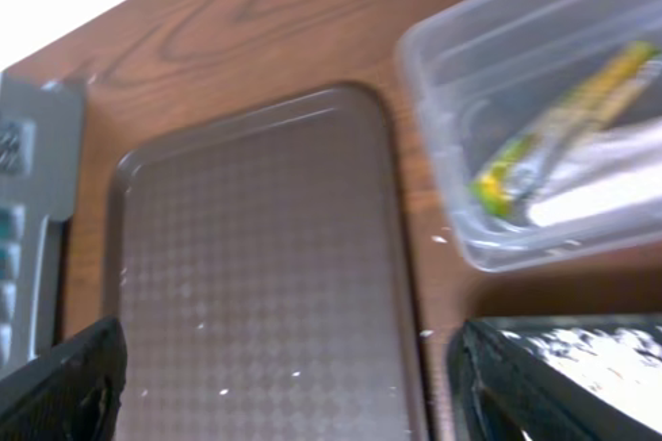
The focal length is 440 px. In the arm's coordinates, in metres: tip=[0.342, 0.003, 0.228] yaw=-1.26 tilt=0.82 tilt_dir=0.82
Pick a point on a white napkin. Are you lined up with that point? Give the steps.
White napkin: pixel (643, 163)
Where the gripper would land if lowered straight down: (448, 330)
Offset right in the image: about 0.116 m
Offset up in the image: about 0.092 m
Image right, in the arm's axes = (cos(yaw), sin(yaw)) = (cos(-1.26), sin(-1.26)) = (0.306, -0.952)
Image up, in the arm's axes = (-sin(yaw), cos(yaw)) = (0.952, 0.306)
Move = offset right * image right + offset up * image up = 0.116 * (0.306, -0.952) + 0.092 * (0.952, 0.306) = (0.123, -0.082) m
New position = tip + move = (0.342, 0.003) + (0.123, -0.082) = (0.465, -0.079) m
Length of the move = sqrt(0.123^2 + (-0.082)^2) = 0.148 m
Lined up (within 0.02 m)? 0.148 >= 0.02, so no
